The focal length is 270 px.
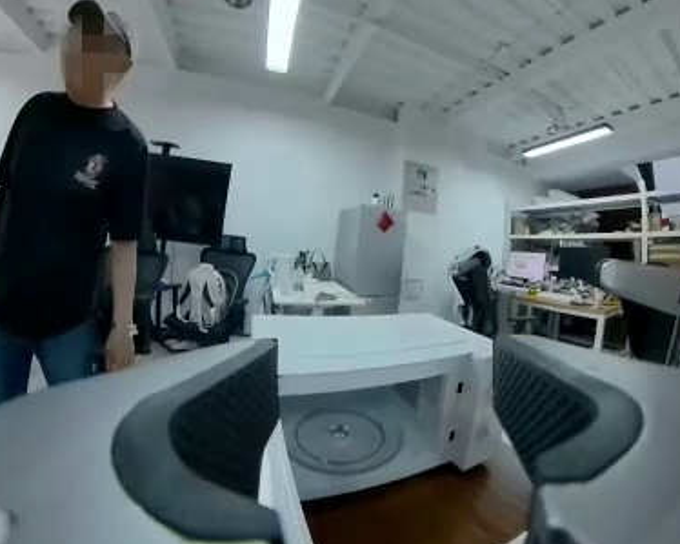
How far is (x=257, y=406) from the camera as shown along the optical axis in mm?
84

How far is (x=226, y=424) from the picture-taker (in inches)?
2.73

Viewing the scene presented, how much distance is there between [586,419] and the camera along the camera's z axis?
0.141 feet

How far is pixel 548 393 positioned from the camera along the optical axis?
0.188 feet

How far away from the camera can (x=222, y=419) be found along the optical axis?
0.068m

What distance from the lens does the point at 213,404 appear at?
65 mm
